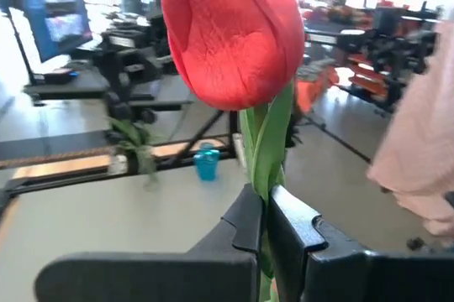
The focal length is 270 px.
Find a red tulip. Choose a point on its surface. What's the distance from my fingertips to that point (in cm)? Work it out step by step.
Where the fingertips would meet: pixel (264, 201), depth ≈ 11.0 cm
Red tulip: pixel (235, 38), depth ≈ 7.1 cm
Forward = object depth − fingertip depth = 7.1 − 11.0 = -3.9 cm
Right of the fingertips ≈ -1.1 cm
Down from the fingertips ≈ -4.9 cm
Distance = √(forward² + right² + down²) = √((-3.9)² + (-1.1)² + (-4.9)²) = 6.4 cm
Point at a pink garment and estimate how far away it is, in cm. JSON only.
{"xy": [447, 129], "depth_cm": 177.7}
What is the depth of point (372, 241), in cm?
178.2
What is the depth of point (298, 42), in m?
0.073
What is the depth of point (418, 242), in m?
1.735
